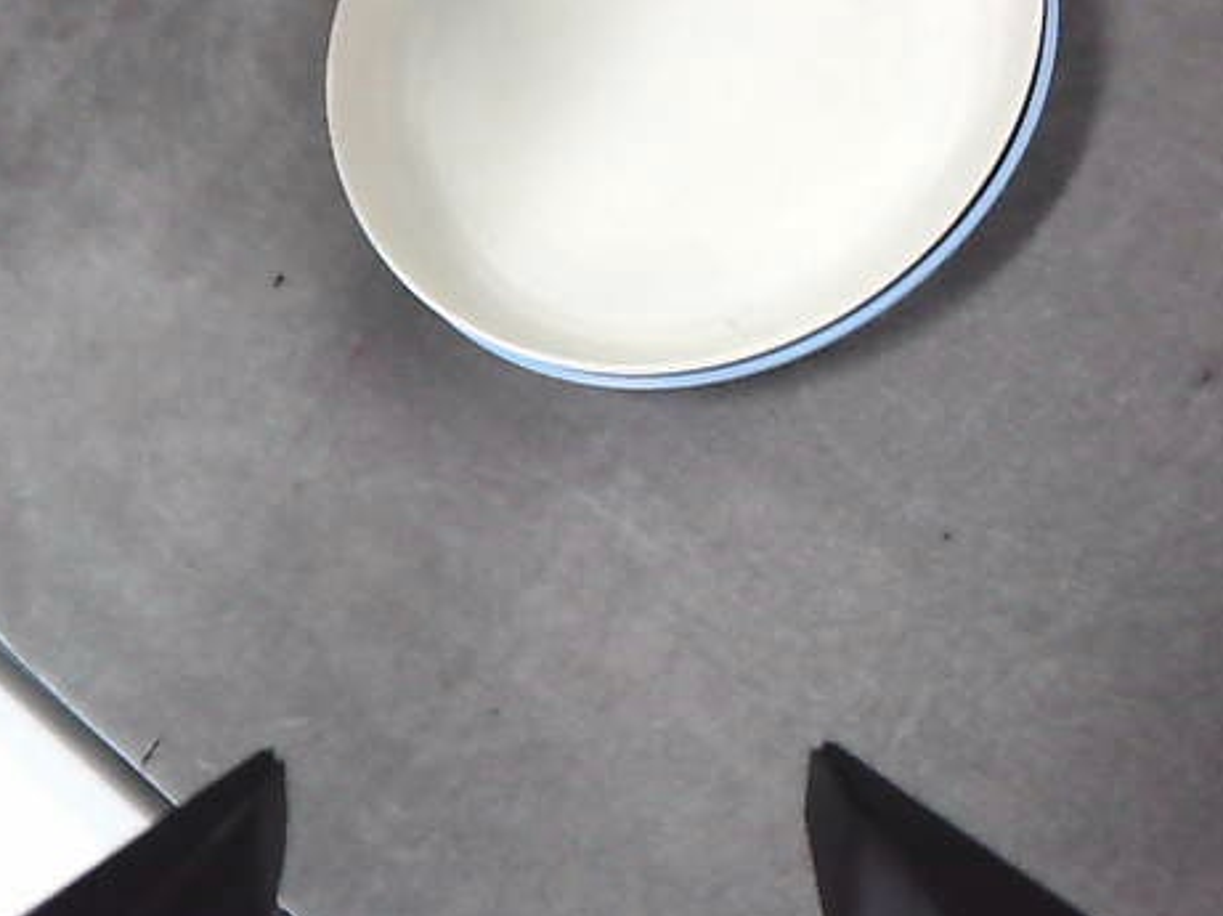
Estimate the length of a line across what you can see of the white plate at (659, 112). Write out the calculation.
Real size ≈ 20.3 cm
Edges: (330, 120), (1017, 120)
Size in pixels = 1017 - 330 = 687 px
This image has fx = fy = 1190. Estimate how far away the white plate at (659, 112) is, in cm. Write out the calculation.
Distance from the camera = focal length × real size / size in pixels = 1190 × 20.3 / 687 = 35.2 cm
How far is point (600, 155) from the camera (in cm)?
36.3
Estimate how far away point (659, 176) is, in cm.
35.3
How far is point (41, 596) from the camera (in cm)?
39.4
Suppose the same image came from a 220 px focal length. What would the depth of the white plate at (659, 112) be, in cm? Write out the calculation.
Distance from the camera = focal length × real size / size in pixels = 220 × 20.3 / 687 = 6.5 cm
